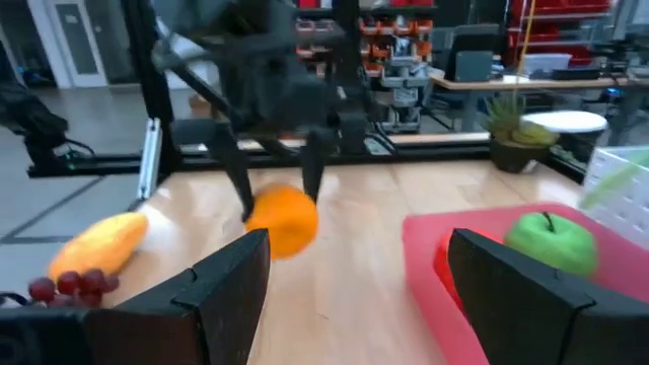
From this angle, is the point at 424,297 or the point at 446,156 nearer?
the point at 424,297

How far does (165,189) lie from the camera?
0.59 meters

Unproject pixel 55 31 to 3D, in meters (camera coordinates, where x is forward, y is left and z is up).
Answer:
(4.370, 3.703, 2.042)

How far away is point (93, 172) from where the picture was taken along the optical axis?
2.199 ft

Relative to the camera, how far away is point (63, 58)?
4512mm

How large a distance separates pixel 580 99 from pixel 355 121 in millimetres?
4153

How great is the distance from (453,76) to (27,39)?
5492 millimetres

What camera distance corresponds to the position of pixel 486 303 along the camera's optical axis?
0.08m

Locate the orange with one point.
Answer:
(282, 224)

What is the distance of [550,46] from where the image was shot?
338.5cm

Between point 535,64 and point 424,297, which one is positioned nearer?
point 424,297

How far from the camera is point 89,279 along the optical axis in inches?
12.08

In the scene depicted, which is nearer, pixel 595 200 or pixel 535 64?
pixel 595 200

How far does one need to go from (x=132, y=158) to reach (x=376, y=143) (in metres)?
0.52

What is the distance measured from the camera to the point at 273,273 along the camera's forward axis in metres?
0.37

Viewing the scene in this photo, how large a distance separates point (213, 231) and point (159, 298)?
41.8 centimetres

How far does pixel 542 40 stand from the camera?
347.1cm

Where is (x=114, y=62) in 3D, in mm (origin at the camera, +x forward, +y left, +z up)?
(4599, 3059, 1716)
